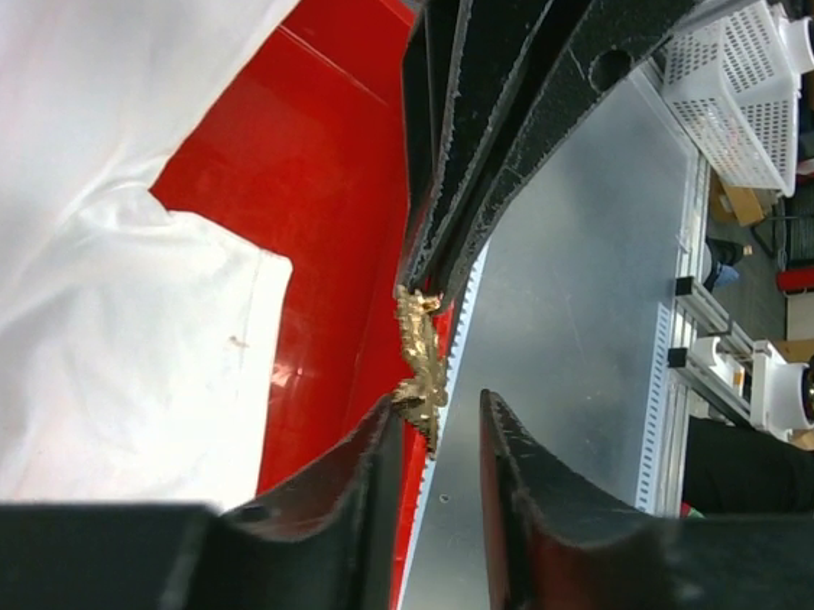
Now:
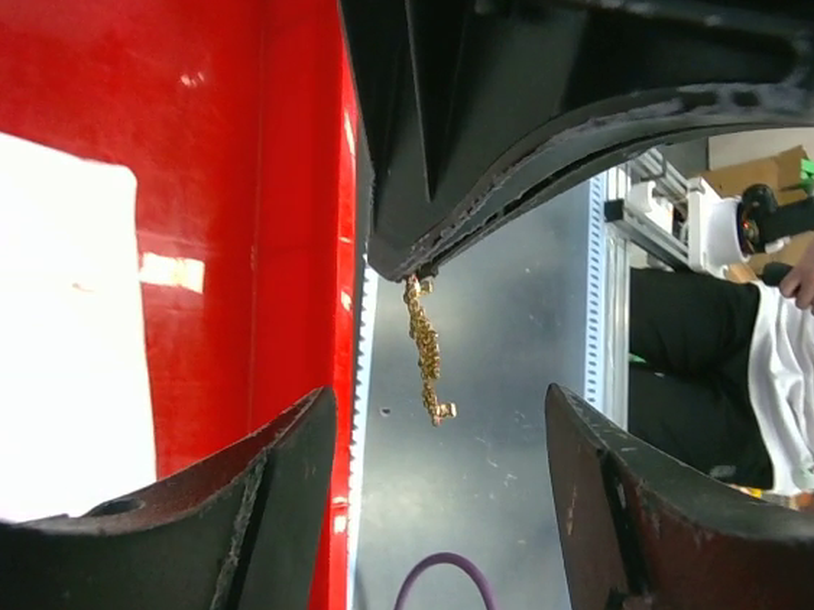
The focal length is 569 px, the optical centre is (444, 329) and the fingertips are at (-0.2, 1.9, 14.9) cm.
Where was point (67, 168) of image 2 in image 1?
[249, 253]
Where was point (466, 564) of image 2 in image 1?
out of view
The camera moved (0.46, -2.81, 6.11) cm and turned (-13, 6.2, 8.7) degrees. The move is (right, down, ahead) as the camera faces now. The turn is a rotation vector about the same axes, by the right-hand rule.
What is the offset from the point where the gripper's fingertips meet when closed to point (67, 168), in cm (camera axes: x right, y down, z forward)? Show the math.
In image 1: (249, 253)
Lens distortion: small
With the camera's turn undone = (249, 253) rotated by (13, -6.2, -8.7) degrees = (144, 148)
Disparity in x = 144 - 67 = 77 px
Pixels from centre = 144 - 444 = -300 px
Depth = (focal length × move right - pixels from centre × move ahead) / disparity = (569 × 0.46 - (-300) × 6.11) / 77 = (261.74 - (-1833)) / 77 = 2094.74 / 77 = 27.2 cm
Right of the camera ≈ -18.4 cm
Down from the camera ≈ -7.8 cm
Offset = (right, down, depth) - fingertips = (-18.4, -7.8, 27.2) - (-0.2, 1.9, 14.9) = (-18.2, -9.7, 12.3) cm
If I closed now, would that point be between the fingertips? no
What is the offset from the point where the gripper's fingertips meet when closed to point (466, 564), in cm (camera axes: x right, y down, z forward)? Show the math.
In image 1: out of view, so can't triangulate
Depth by eye ≈ 35.8 cm
Right of the camera = (x - centre x) × depth / focal length = (466 - 444) × 35.8 / 569 = 1.4 cm
Down from the camera = (y - centre y) × depth / focal length = (564 - 329) × 35.8 / 569 = 14.8 cm
Offset = (right, down, depth) - fingertips = (1.4, 14.8, 35.8) - (-0.2, 1.9, 14.9) = (1.6, 12.9, 20.9) cm
If I closed now, would that point be between the fingertips? no
